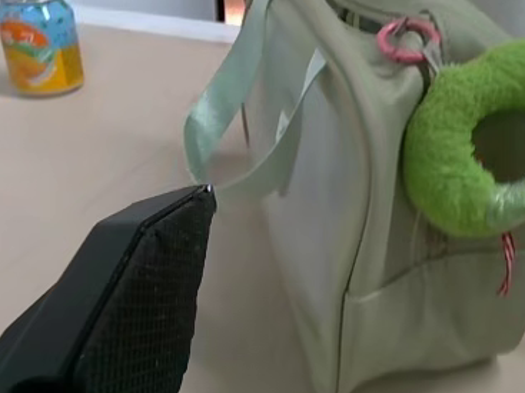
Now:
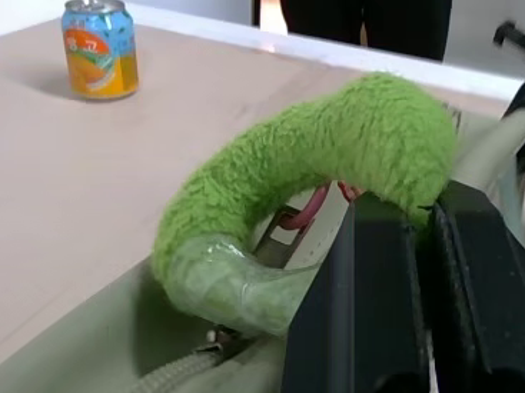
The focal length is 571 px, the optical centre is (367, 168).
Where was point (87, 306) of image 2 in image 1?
moved
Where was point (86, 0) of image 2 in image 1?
out of view
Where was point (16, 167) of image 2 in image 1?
out of view
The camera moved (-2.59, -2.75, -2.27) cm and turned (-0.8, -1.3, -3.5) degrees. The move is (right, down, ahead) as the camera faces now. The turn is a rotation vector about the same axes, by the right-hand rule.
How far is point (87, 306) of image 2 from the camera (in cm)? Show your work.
Match in image 1: it moved, so can't triangulate
Depth ≈ 12.3 cm
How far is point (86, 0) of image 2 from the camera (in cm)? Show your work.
Match in image 1: out of view, so can't triangulate
Depth ≈ 56.7 cm
